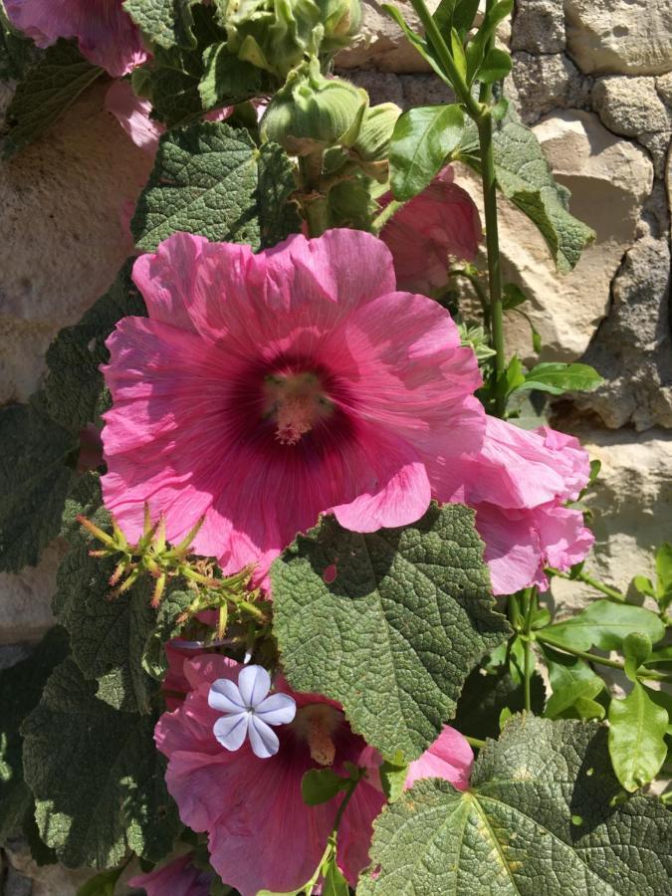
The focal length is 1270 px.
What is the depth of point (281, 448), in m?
0.375
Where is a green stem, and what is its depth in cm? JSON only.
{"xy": [494, 255], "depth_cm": 38.3}
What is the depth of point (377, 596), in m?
0.350
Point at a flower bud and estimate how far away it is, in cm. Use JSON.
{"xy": [314, 112], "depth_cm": 33.0}
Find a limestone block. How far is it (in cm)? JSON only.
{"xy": [595, 203], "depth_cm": 46.2}
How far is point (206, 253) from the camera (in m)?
0.318
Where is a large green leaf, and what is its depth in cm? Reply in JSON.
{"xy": [386, 621], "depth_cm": 34.7}
